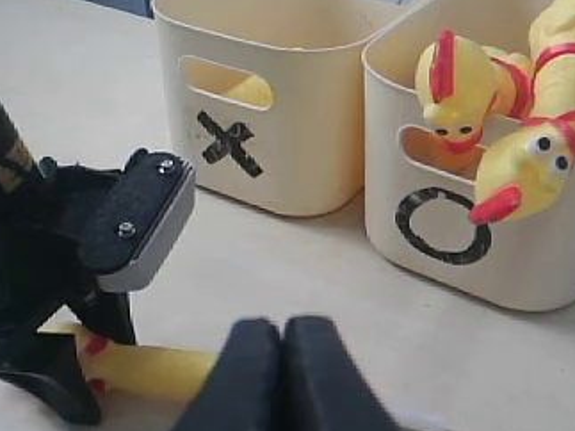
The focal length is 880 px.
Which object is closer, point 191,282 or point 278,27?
point 191,282

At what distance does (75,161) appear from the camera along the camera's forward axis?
729 millimetres

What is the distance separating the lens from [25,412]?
50.4cm

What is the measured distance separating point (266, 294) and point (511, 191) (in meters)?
0.249

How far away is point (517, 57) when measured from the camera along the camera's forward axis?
0.556 meters

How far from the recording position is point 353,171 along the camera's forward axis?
0.649 meters

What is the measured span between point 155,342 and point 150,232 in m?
0.168

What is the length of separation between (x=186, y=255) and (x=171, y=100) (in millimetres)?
120

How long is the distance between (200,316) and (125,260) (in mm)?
189

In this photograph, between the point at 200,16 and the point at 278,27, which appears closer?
the point at 200,16

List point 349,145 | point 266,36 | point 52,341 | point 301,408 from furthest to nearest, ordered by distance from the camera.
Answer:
point 266,36 > point 349,145 > point 52,341 > point 301,408

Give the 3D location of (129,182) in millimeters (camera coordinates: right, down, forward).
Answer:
(-77, -16, 423)

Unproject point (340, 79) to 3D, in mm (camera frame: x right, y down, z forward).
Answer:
(36, -91, 581)

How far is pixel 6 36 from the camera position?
0.947 m

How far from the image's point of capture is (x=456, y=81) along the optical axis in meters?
0.401

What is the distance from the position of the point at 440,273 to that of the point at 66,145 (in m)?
0.348

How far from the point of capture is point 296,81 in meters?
0.578

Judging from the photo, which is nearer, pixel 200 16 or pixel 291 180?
pixel 291 180

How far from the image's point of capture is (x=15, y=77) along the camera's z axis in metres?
0.859

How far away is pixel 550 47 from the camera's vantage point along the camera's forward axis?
49.1 centimetres

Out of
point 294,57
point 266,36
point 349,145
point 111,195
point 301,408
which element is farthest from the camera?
point 266,36

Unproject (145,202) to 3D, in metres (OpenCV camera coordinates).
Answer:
(-0.067, -0.006, 0.412)

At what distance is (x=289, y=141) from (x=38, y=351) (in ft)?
0.783
